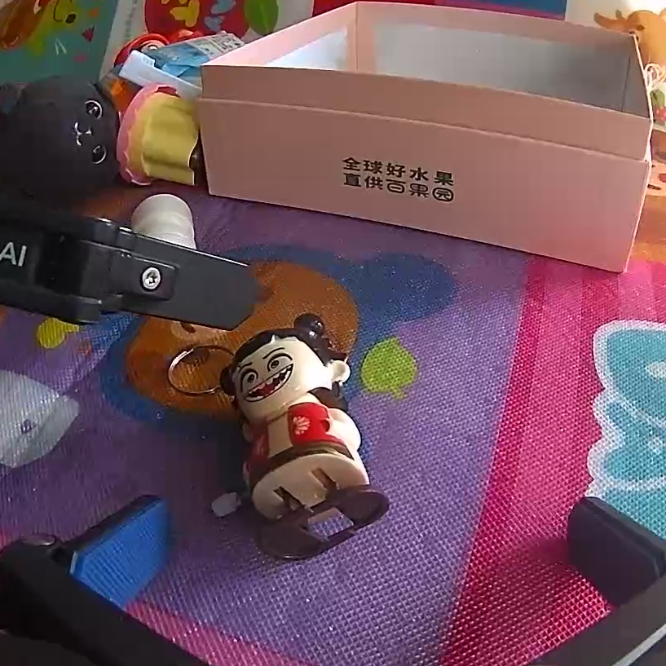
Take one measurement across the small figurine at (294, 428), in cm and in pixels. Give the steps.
Physical span ≈ 6.1 cm
Endpoints: (266, 331), (329, 548)
Apparent span = sqrt((329 - 266)^2 + (548 - 331)^2) = 226 px
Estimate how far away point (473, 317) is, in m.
0.221
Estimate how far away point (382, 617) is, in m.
0.137
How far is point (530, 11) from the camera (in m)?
0.397
